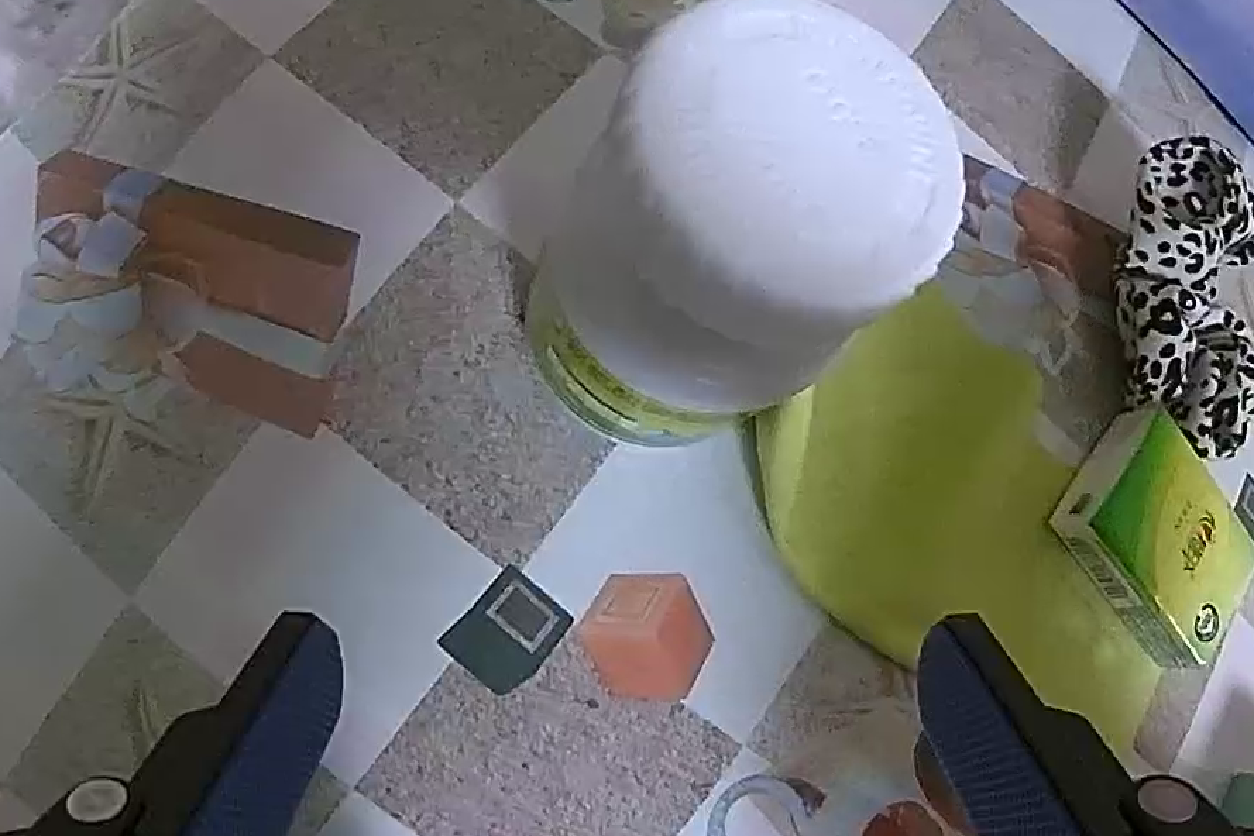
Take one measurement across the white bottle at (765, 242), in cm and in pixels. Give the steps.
Real size ≈ 4.5 cm
Edges: (589, 156), (892, 305)
Size in pixels = √((892 - 589)² + (305 - 156)²) = 338 px
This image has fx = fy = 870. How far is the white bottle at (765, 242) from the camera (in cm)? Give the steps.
Distance from the camera = focal length · real size / size in pixels = 870 · 4.5 / 338 = 11.6 cm
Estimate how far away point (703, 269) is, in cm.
10.7
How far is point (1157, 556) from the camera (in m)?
0.199
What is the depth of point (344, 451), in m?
0.189
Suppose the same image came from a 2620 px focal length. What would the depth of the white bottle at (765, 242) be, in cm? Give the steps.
Distance from the camera = focal length · real size / size in pixels = 2620 · 4.5 / 338 = 34.9 cm
